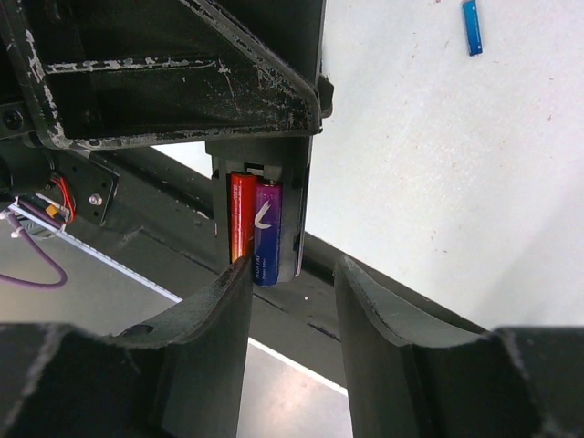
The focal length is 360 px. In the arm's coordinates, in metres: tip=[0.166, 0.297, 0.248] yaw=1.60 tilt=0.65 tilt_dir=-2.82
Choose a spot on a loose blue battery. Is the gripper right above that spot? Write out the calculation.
Loose blue battery: at (470, 27)
Spot straight below the gripper: (293, 261)
Offset right in the image ≈ 0.106 m
Offset up in the image ≈ 0.133 m
Image right, in the arm's axes = (cos(yaw), sin(yaw)) = (cos(1.60), sin(1.60)) = (-0.029, 1.000)
Image up, in the arm's axes = (-sin(yaw), cos(yaw)) = (-1.000, -0.029)
Move = offset right · image right + offset up · image up = 0.106 · (-0.029, 1.000) + 0.133 · (-1.000, -0.029) = (-0.136, 0.102) m
Goal = tip + move = (0.166, 0.297) + (-0.136, 0.102) = (0.030, 0.399) m
Distance to move = √((-0.136)² + 0.102²) = 0.170 m
Lined up (within 0.02 m)? 0.170 ≥ 0.02, so no
